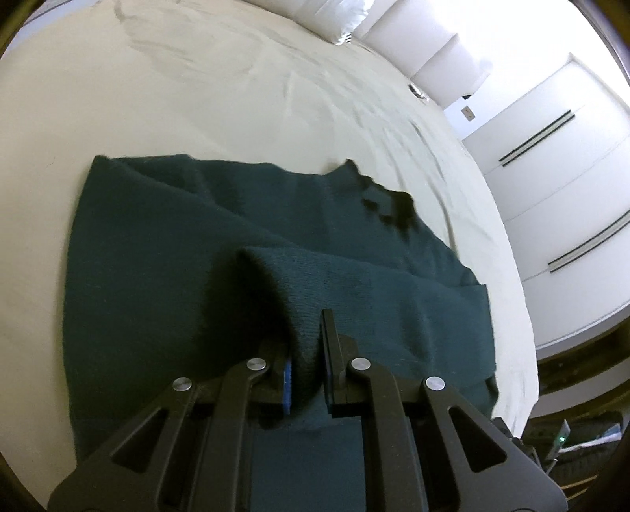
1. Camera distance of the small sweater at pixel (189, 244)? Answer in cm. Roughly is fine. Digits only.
12
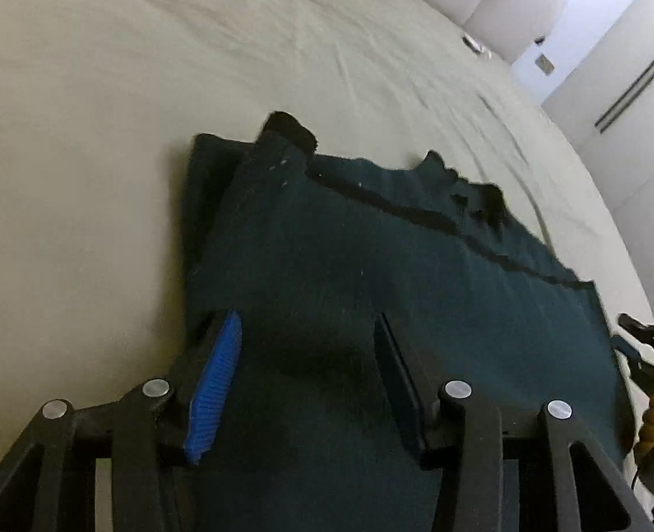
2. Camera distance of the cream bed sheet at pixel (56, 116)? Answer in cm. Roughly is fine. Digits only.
13
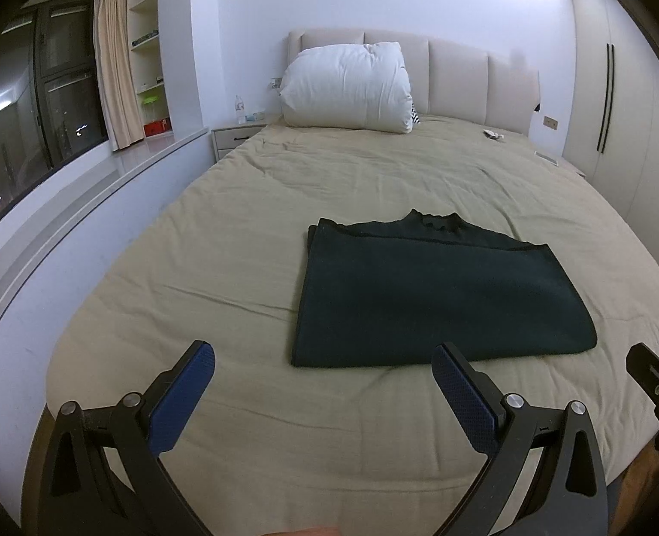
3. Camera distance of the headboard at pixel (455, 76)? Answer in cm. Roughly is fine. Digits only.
123
